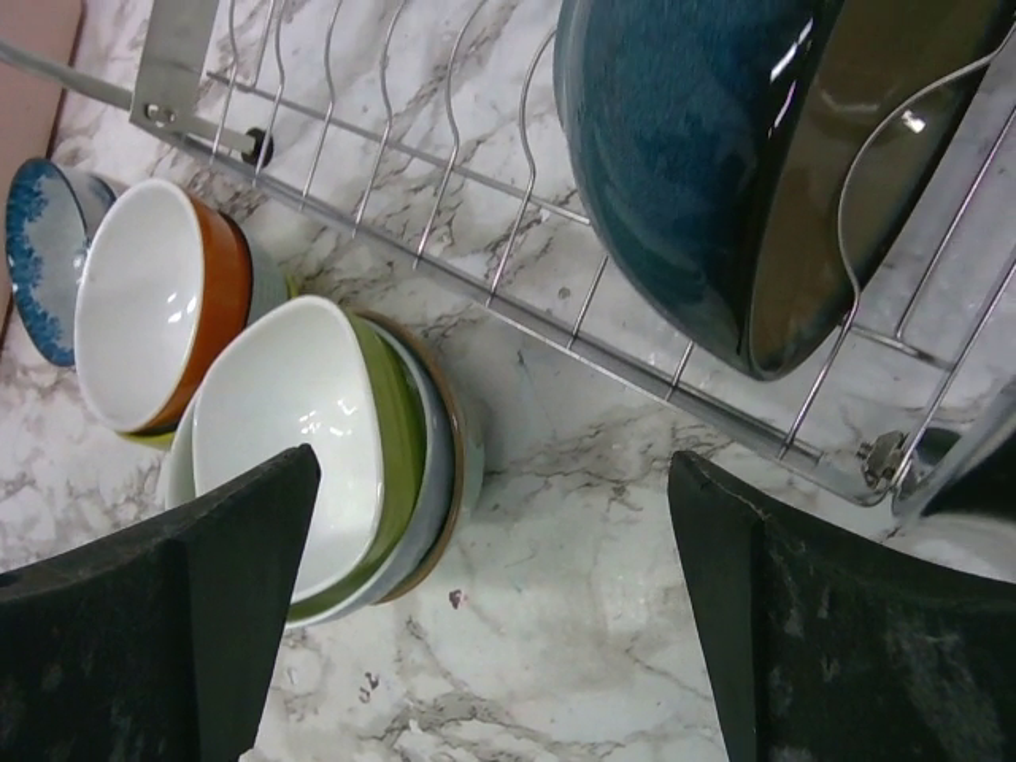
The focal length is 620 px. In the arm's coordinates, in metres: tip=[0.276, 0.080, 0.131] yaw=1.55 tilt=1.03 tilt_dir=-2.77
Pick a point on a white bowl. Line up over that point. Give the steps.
White bowl: at (291, 384)
Going straight down, the gripper lands at: (659, 443)
Gap right in the image: about -0.133 m
Gap up in the image: about 0.026 m
Image right, in the arm's axes = (cos(yaw), sin(yaw)) = (cos(1.55), sin(1.55)) = (0.021, 1.000)
Image up, in the arm's axes = (-sin(yaw), cos(yaw)) = (-1.000, 0.021)
Move = gap right * image right + gap up * image up = -0.133 * (0.021, 1.000) + 0.026 * (-1.000, 0.021) = (-0.029, -0.132) m
Goal = tip + move = (0.276, 0.080) + (-0.029, -0.132) = (0.247, -0.052) m
Distance to move = sqrt((-0.029)^2 + (-0.132)^2) = 0.135 m
Lined up before the move (within 0.02 m)? 0.135 >= 0.02, so no
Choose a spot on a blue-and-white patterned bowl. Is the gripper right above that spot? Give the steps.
Blue-and-white patterned bowl: at (57, 205)
Going straight down, the gripper lands at: (659, 443)
Gap right in the image: about -0.354 m
Gap up in the image: about 0.146 m
Image right, in the arm's axes = (cos(yaw), sin(yaw)) = (cos(1.55), sin(1.55)) = (0.021, 1.000)
Image up, in the arm's axes = (-sin(yaw), cos(yaw)) = (-1.000, 0.021)
Move = gap right * image right + gap up * image up = -0.354 * (0.021, 1.000) + 0.146 * (-1.000, 0.021) = (-0.153, -0.351) m
Goal = tip + move = (0.276, 0.080) + (-0.153, -0.351) = (0.123, -0.271) m
Distance to move = sqrt((-0.153)^2 + (-0.351)^2) = 0.383 m
Lined up (within 0.02 m)? 0.383 >= 0.02, so no
